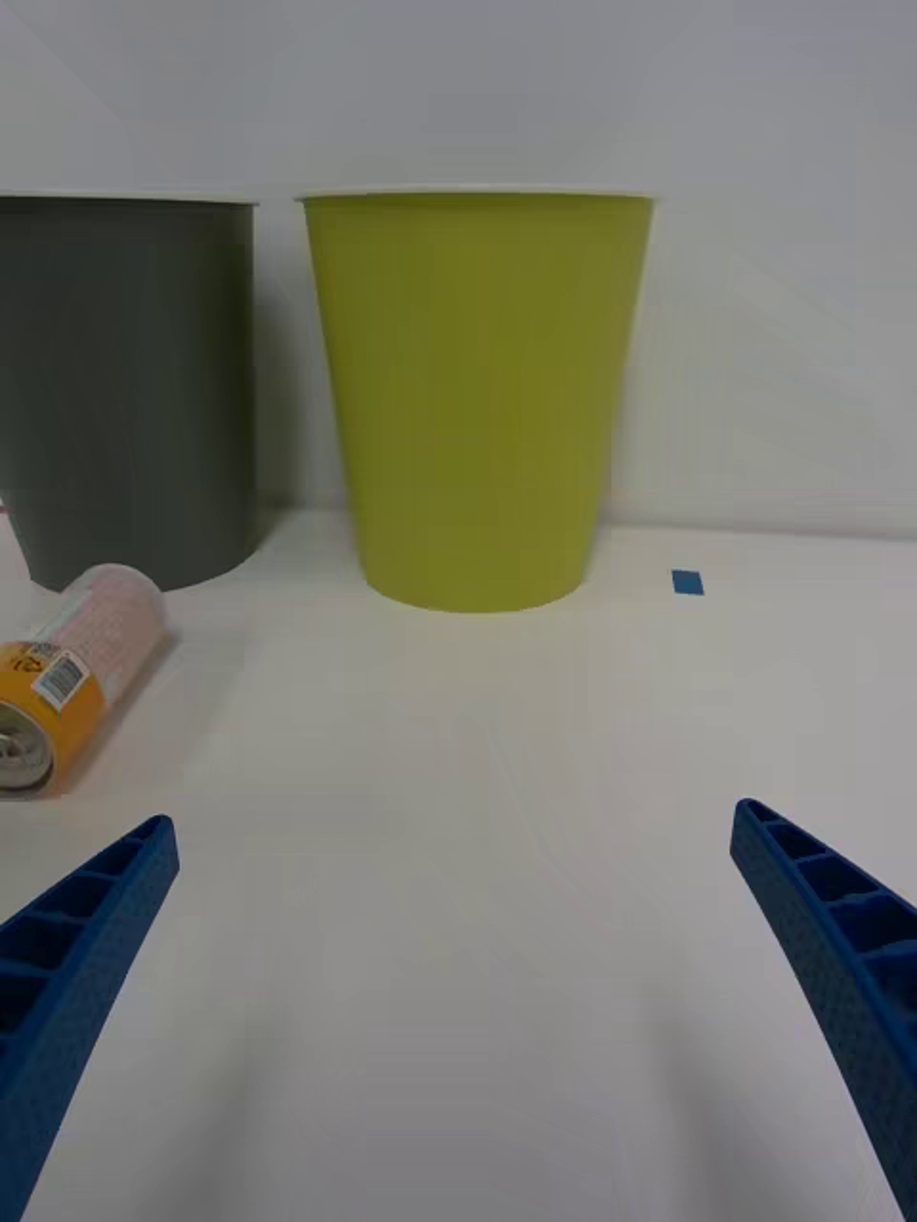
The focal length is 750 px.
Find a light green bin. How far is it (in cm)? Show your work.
Pixel: (476, 379)
Edges: (477, 193), (477, 610)
Size in pixels = 610 - 193 = 417 px
Real size ≈ 22.5 cm
Distance = focal length × real size / size in pixels = 750 × 22.5 / 417 = 40.5 cm
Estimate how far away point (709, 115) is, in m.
0.47
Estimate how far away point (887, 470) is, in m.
0.56
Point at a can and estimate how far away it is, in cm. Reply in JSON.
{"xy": [58, 684], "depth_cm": 31.1}
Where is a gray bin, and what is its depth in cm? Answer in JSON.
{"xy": [128, 388], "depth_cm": 41.8}
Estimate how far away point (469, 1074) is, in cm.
21.2
